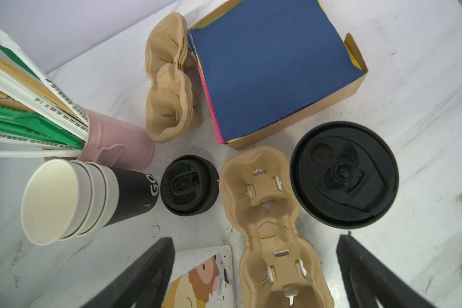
If the cup and the carrier swapped places, would the cup look smaller to the camera afterward?
yes
If this image were projected onto a thin translucent screen, which side of the carrier would the cup seem to be on, left or right, to someone standing behind the screen?
left
Between the pink holder at pixel (119,142) and the image centre, which has the smaller pixel x-coordinate, the object or the centre?
the object
Which of the cup or the carrier would a right-to-left scan of the image pass over second?
the carrier
Which side, right or left, should the arm veer to deliberately nudge the open cardboard box at pixel (353,89)?
right
Leaving out the nearer of the carrier and the cup to the camera, is the cup the one left?
no
